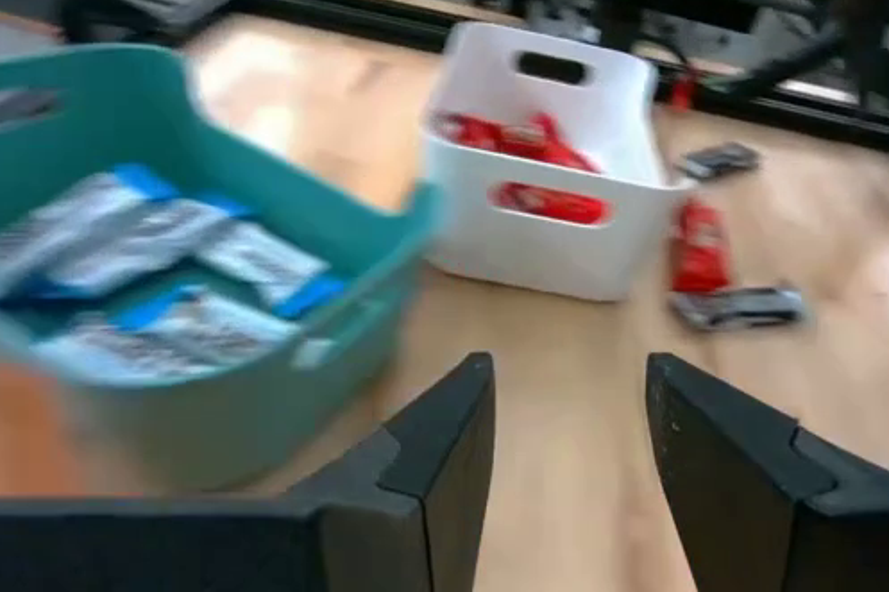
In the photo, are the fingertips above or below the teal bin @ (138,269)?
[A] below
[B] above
A
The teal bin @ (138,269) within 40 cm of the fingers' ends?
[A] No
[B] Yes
B
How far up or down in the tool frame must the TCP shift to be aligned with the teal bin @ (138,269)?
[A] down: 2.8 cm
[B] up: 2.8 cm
A
